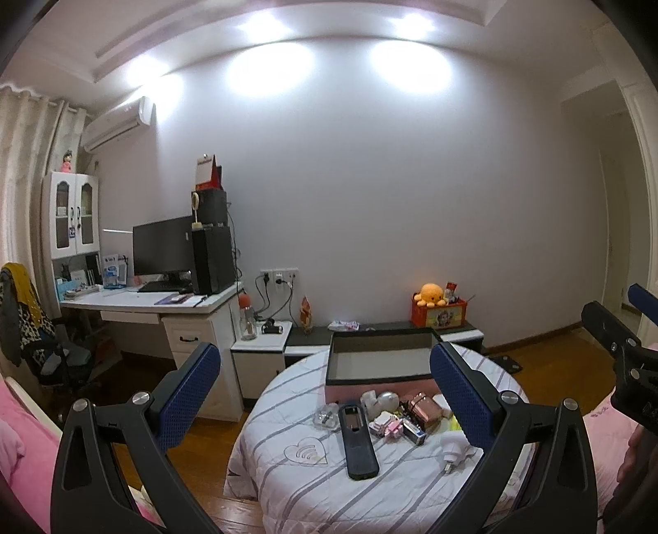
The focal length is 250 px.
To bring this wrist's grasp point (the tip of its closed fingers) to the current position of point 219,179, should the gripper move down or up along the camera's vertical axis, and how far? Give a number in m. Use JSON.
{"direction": "up", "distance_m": 0.571}

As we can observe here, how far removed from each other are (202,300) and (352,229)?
0.94 metres

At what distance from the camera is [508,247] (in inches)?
59.37

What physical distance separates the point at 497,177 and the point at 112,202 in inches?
119.85

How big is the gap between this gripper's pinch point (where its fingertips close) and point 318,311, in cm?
149.5

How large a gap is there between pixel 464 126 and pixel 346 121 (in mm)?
862

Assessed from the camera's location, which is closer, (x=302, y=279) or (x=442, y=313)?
(x=442, y=313)

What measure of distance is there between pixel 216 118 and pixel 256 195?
0.67 metres

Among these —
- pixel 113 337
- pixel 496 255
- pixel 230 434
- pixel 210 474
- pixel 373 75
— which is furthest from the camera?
pixel 113 337

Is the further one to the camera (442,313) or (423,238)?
(423,238)

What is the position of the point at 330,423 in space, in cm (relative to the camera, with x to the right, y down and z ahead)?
(1.2, 26.7, 38.3)

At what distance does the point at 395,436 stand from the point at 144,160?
7.169 ft

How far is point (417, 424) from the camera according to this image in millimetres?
346

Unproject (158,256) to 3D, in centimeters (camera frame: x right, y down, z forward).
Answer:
(-107.8, -8.7, 140.6)

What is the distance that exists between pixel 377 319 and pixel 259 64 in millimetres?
2004

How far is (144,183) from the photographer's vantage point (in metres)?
1.49

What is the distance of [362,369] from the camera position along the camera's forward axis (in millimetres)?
555

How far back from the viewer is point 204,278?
1245 millimetres

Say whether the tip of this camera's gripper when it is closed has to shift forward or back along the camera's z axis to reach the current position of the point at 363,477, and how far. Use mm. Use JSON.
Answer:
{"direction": "forward", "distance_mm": 126}

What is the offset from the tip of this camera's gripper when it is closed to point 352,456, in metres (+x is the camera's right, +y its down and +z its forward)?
(0.042, 0.232, 0.160)

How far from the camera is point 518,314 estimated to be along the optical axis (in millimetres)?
1587

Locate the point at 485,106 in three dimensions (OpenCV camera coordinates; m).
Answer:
(1.251, -1.258, 1.337)

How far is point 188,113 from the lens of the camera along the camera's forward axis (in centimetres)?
140.4

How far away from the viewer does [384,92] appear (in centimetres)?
136.3

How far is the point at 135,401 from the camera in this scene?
0.06 metres

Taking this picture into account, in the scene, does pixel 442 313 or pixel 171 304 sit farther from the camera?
pixel 442 313

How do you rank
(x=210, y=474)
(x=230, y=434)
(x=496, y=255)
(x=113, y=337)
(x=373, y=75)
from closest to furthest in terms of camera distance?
(x=210, y=474) < (x=230, y=434) < (x=373, y=75) < (x=496, y=255) < (x=113, y=337)
